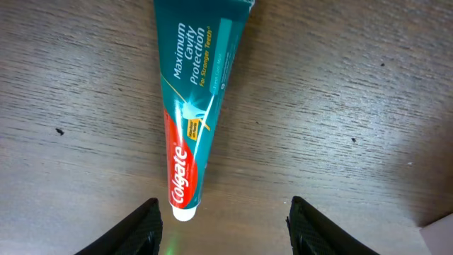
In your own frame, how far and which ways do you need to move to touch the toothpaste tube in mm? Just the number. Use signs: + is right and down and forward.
[-8, -70, 12]
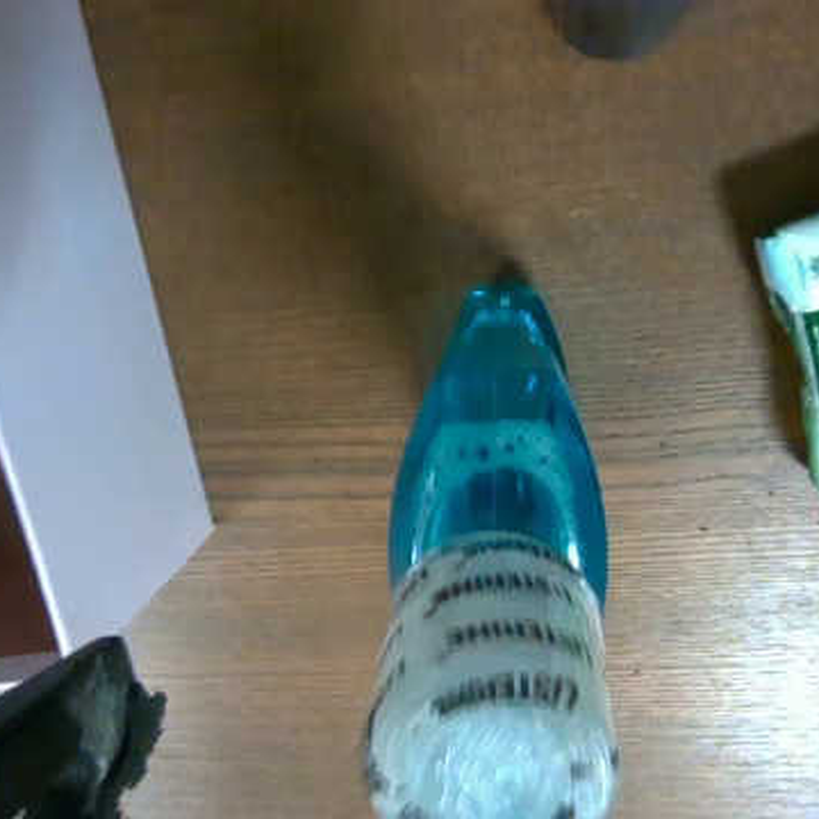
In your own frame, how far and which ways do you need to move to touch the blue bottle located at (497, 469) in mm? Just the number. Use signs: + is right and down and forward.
[7, -14, 30]
